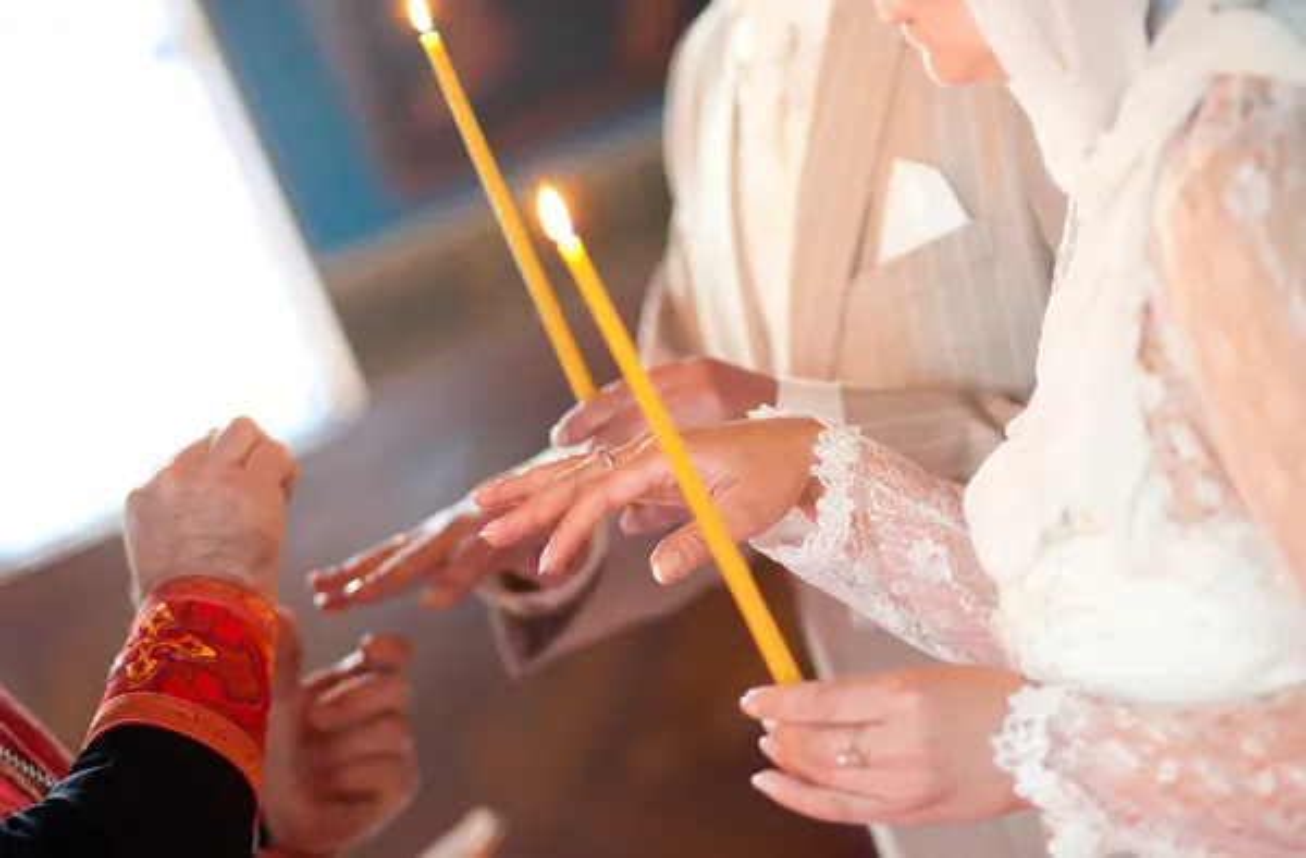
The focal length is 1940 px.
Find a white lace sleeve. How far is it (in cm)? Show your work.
Pixel: (891, 549)
Endpoints: (762, 412), (1004, 663)
Size in pixels = sqrt((1004 - 762)**2 + (663 - 412)**2) = 349 px
Real size ~ 18.6 cm
Distance from the camera = focal length * real size / size in pixels = 1940 * 18.6 / 349 = 103.4 cm
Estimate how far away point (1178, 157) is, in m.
0.81
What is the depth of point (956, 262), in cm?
123.7
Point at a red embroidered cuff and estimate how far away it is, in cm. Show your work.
Pixel: (199, 669)
Endpoints: (181, 578), (255, 793)
Size in pixels = sqrt((255 - 181)**2 + (793 - 578)**2) = 227 px
Real size ~ 11.5 cm
Distance from the camera = focal length * real size / size in pixels = 1940 * 11.5 / 227 = 98.3 cm
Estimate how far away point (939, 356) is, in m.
1.28
